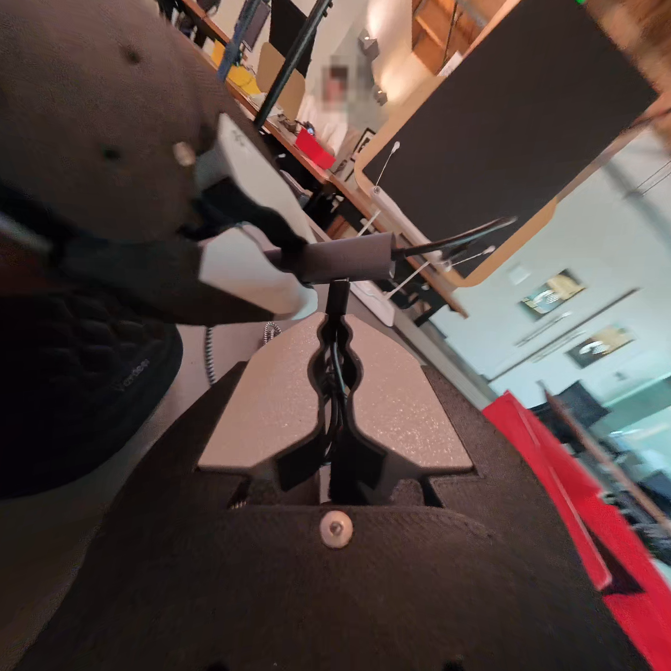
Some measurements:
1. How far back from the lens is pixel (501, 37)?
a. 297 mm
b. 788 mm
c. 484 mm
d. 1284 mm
c. 484 mm
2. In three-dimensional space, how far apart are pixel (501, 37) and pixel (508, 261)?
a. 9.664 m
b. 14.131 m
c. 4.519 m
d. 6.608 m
c. 4.519 m
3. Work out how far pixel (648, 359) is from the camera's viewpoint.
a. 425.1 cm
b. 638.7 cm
a. 425.1 cm
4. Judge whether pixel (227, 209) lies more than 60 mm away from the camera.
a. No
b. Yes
b. Yes
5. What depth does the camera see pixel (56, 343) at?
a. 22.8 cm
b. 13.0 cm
b. 13.0 cm
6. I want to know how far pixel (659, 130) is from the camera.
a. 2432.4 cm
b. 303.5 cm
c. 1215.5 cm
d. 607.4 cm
b. 303.5 cm
